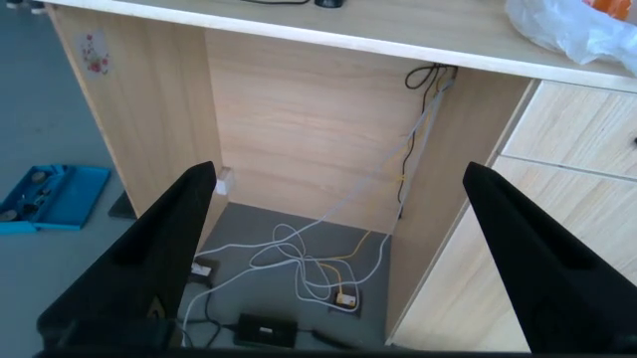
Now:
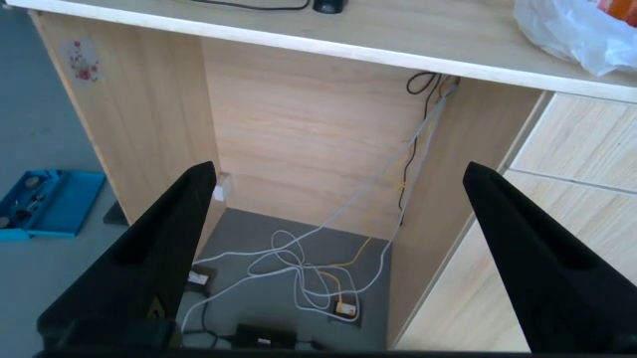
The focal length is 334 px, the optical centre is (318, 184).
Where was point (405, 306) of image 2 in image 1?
[403, 295]
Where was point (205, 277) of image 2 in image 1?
[208, 269]
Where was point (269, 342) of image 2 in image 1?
[271, 331]
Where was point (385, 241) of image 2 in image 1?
[384, 234]
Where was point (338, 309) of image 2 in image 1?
[339, 300]
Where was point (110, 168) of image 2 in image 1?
[119, 160]
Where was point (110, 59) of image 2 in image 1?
[120, 52]
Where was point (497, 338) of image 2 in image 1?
[491, 325]
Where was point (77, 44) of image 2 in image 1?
[89, 37]
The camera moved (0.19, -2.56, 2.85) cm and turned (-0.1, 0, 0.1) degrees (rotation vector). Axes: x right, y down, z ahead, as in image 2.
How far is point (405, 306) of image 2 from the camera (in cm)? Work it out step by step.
In image 1: (403, 295)
Lens distortion: small
Without the rotation = (403, 295) rotated by (0.1, 0, -0.1) degrees = (403, 294)
Parallax in y = 294 − 306 = -12 px
Pixels from centre = 294 − 184 = 110 px
Depth = (focal length × move down − pixels from centre × move ahead) / parallax = (334 × (-2.56) − 110 × 2.85) / (-12) = (-855.04 − 313.5) / (-12) = -1168.54 / (-12) = 97.4 cm
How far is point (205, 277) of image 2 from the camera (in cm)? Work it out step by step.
In image 1: (208, 269)
Lens distortion: small
Without the rotation = (208, 269) rotated by (0.1, 0, -0.1) degrees = (208, 269)
Parallax in y = 269 − 277 = -8 px, too small to triangulate
Depth ≈ 126.0 cm
